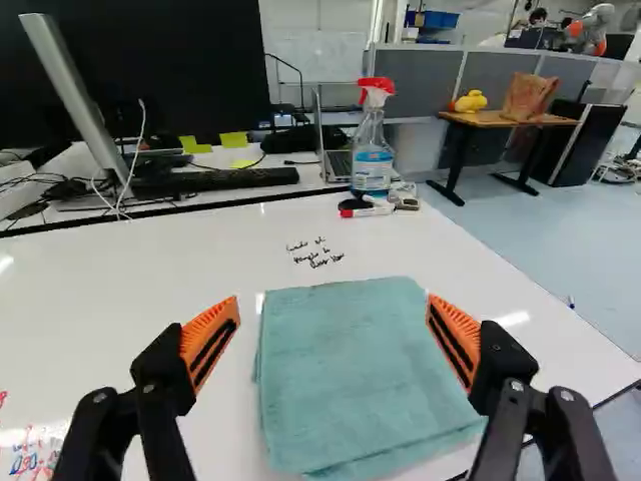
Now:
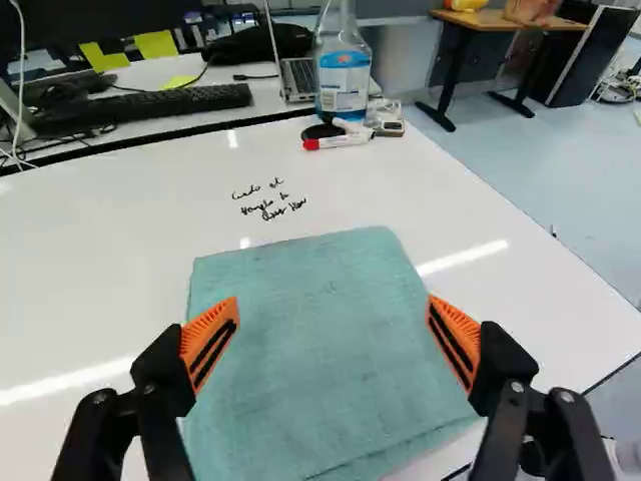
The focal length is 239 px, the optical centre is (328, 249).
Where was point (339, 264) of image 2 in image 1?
[372, 302]
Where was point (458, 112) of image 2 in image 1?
[465, 189]
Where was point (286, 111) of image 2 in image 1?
[326, 188]
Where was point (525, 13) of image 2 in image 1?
[520, 113]
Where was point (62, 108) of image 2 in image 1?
[157, 177]
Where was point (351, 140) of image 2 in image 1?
[377, 211]
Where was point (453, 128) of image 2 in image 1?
[462, 203]
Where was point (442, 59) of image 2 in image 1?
[448, 148]
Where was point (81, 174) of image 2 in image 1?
[170, 226]
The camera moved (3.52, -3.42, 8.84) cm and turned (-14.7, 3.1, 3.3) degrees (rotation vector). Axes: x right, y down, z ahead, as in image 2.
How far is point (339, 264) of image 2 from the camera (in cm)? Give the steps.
Same point in image 1: (372, 302)
Lens distortion: small
Corrected for the turn = (372, 302) rotated by (14.7, -3.1, -3.3) degrees = (359, 238)
Shift in y = 238 - 264 = -26 px
Pixels from centre = 238 - 249 = -11 px
Depth = (focal length × move down - pixels from centre × move ahead) / shift = (239 × (-3.42) - (-11) × 8.84) / (-26) = (-817.38 - (-97.24)) / (-26) = -720.14 / (-26) = 27.7 cm
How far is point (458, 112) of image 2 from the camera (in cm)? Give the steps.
Same point in image 1: (465, 189)
Lens distortion: small
Corrected for the turn = (465, 189) rotated by (14.7, -3.1, -3.3) degrees = (456, 112)
Shift in x = 456 - 458 = -2 px, too small to triangulate
Estimated depth ≈ 227.0 cm
